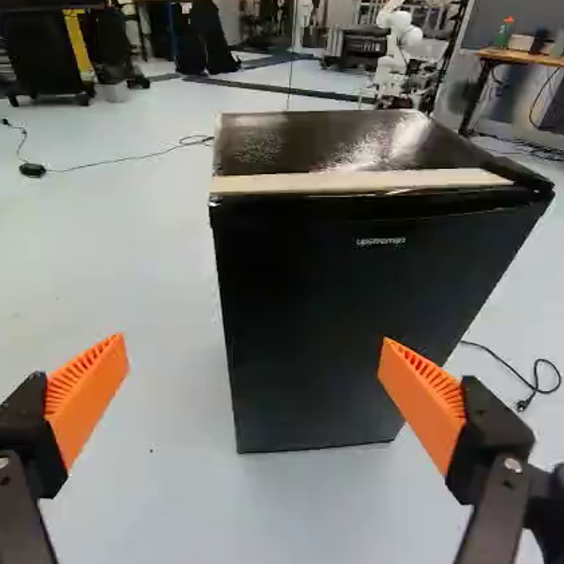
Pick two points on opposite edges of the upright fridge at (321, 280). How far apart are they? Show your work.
Physical size ≈ 46.0 cm
Edge pixels: (218, 284), (502, 275)
Size in pixels = √((502 − 218)² + (284 − 275)²) = 284 px
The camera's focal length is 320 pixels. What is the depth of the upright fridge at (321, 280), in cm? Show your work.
Depth = focal length × physical size / size in pixels = 320 × 46.0 / 284 = 51.8 cm
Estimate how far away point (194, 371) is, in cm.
110.7
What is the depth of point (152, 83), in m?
5.117
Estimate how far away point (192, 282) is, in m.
1.478
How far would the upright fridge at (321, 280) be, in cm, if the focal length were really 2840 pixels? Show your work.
Depth = focal length × physical size / size in pixels = 2840 × 46.0 / 284 = 460.0 cm
